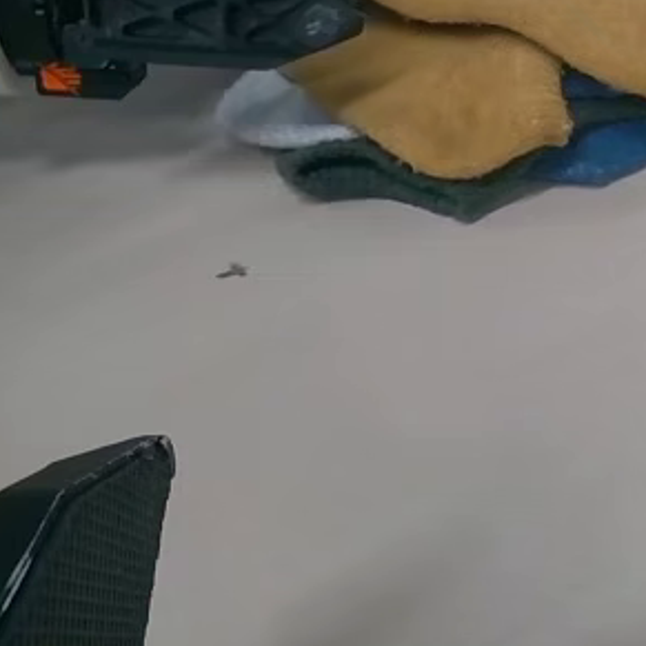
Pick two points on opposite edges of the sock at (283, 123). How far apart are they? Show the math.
True size ~ 2.4 cm
Edge pixels: (263, 148), (307, 95)
Size in the image = sqrt((307 - 263)**2 + (148 - 95)**2) = 69 px
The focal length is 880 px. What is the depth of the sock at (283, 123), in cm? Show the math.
Depth = focal length * true size / size in the image = 880 * 2.4 / 69 = 30.6 cm
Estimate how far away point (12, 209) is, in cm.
28.3
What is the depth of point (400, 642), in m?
0.15
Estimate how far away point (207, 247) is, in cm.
25.8
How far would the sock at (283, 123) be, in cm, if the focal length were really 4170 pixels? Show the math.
Depth = focal length * true size / size in the image = 4170 * 2.4 / 69 = 145.0 cm
